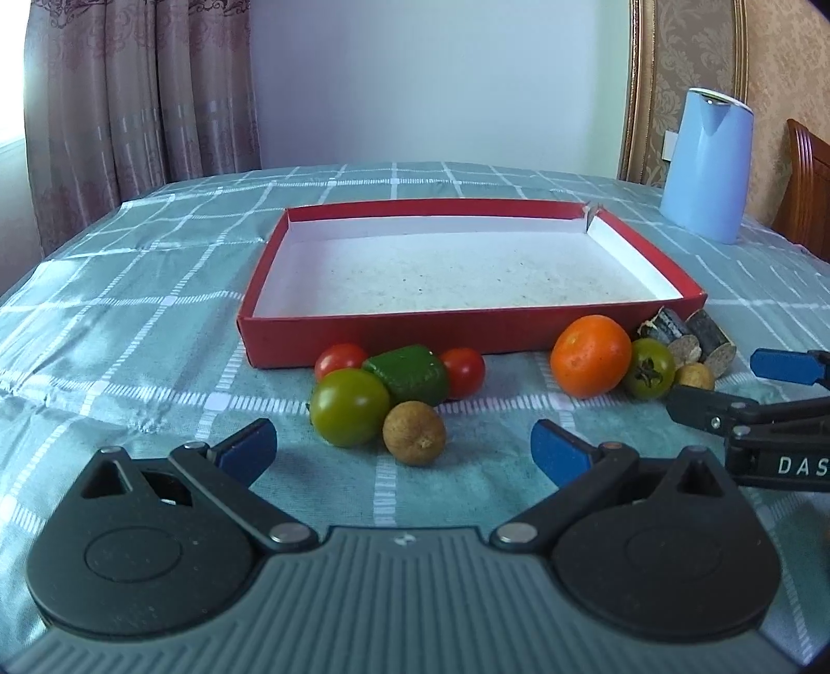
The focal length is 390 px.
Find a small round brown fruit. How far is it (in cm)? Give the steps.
Pixel: (413, 426)
Edge pixels: (395, 407), (433, 460)
Apparent size = sqrt((433 - 395)^2 + (460 - 407)^2) = 65 px
True size ≈ 2.6 cm
Distance from the camera = focal length * true size / apparent size = 390 * 2.6 / 65 = 15.6 cm
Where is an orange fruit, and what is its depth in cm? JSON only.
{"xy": [592, 354], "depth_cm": 17.5}
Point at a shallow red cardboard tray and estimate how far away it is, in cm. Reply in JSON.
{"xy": [482, 275], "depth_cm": 29.9}
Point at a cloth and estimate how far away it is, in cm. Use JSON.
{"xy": [122, 347], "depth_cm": 21.6}
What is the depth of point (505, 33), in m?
0.87
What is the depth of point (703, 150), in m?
0.40
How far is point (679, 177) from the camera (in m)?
0.46
